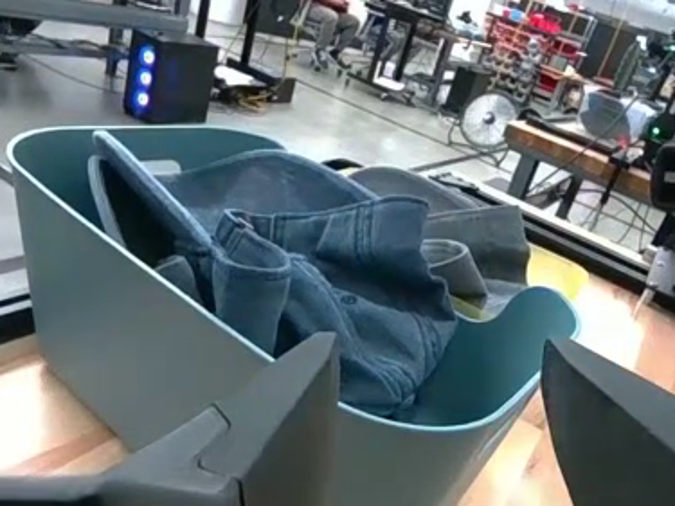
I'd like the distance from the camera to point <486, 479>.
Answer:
34cm
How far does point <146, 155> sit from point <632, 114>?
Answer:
195cm
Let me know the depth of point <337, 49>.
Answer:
550cm
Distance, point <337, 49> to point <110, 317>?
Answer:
558cm
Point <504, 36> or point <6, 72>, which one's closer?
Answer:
point <6, 72>
